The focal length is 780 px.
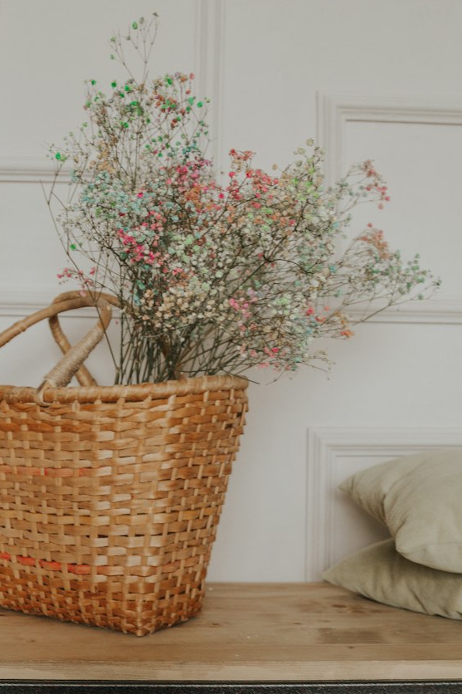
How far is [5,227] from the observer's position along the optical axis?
5.30 ft

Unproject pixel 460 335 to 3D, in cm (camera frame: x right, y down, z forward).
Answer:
(48, -2, 167)

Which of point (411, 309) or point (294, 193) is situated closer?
point (294, 193)

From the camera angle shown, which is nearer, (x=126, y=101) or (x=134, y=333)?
(x=134, y=333)

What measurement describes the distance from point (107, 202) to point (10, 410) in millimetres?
334

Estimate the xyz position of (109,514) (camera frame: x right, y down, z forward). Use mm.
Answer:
(-169, 234, 1070)

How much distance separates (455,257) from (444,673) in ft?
3.03

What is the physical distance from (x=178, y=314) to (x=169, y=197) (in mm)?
175

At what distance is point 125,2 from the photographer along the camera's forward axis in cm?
167

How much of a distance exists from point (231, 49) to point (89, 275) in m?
0.55

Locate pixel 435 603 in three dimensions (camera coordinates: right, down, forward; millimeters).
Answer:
(336, 423, 1258)

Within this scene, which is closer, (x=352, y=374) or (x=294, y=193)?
(x=294, y=193)

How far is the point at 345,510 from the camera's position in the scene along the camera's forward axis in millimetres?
1617

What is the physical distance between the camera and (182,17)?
5.48 ft

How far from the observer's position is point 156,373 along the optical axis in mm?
1339

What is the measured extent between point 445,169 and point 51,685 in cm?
128

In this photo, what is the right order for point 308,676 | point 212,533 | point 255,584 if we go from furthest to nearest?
1. point 255,584
2. point 212,533
3. point 308,676

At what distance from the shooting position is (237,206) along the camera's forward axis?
1.16 m

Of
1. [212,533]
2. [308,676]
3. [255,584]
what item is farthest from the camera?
[255,584]

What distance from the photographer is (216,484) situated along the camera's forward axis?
118cm

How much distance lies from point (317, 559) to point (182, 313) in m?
0.71

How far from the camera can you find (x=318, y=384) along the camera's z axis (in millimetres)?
1634

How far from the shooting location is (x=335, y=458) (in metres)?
1.62
